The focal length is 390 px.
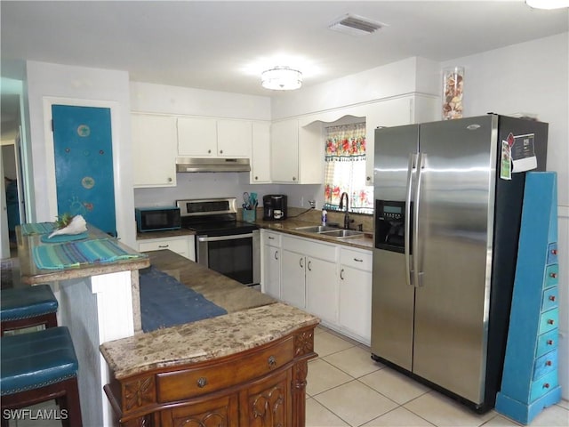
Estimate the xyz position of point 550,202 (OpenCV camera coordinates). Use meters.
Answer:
(1.60, -0.07, 2.38)

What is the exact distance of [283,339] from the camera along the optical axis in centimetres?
150

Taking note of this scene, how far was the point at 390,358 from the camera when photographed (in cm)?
296

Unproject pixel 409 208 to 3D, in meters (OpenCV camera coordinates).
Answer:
(0.83, -0.03, 2.63)

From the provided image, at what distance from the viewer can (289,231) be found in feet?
13.5

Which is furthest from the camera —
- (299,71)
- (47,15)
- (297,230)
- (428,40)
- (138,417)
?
(297,230)

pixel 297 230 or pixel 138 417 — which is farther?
pixel 297 230

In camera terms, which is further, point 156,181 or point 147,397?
point 156,181

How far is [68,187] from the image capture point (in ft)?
11.1

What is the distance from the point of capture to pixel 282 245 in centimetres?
428

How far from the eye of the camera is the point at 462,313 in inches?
96.3

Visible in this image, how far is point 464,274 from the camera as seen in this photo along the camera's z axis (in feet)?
7.96

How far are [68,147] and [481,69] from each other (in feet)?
11.3

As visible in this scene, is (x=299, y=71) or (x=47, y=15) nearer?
(x=47, y=15)

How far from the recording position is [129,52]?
298 cm

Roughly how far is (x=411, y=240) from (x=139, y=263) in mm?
1872

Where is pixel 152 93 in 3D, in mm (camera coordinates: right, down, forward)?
(-1368, -1239, 4086)

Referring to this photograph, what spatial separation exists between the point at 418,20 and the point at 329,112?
164cm

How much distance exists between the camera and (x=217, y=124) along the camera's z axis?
448cm

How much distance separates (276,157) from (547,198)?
297 centimetres

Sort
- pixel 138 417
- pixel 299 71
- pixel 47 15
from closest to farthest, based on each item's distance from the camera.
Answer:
pixel 138 417, pixel 47 15, pixel 299 71

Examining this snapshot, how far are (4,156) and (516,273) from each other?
30.5 ft

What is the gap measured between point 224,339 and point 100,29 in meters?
2.17
